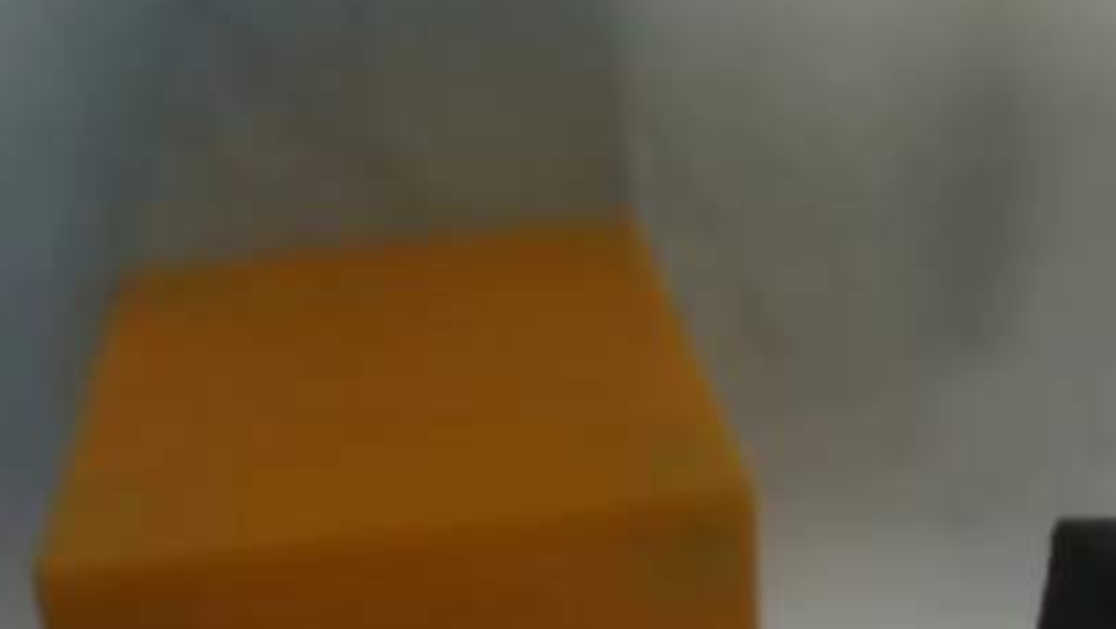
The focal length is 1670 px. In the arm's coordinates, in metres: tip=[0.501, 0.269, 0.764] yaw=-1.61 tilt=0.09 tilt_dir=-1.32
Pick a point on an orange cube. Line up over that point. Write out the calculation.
Orange cube: pixel (405, 464)
Where the gripper would land: (490, 577)
Error right in the picture ≈ -0.007 m
Error up in the picture ≈ 0.016 m
Picture right, in the arm's axes = (cos(yaw), sin(yaw)) = (cos(-1.61), sin(-1.61)) = (-0.039, -0.999)
Picture up, in the arm's axes = (-sin(yaw), cos(yaw)) = (0.999, -0.039)
Move = error right * picture right + error up * picture up = -0.007 * (-0.039, -0.999) + 0.016 * (0.999, -0.039) = (0.016, 0.006) m
New position = tip + move = (0.501, 0.269) + (0.016, 0.006) = (0.517, 0.275) m
Distance to move = sqrt(0.016^2 + 0.006^2) = 0.017 m
Lined up already (within 0.02 m)? 0.017 < 0.02, so yes
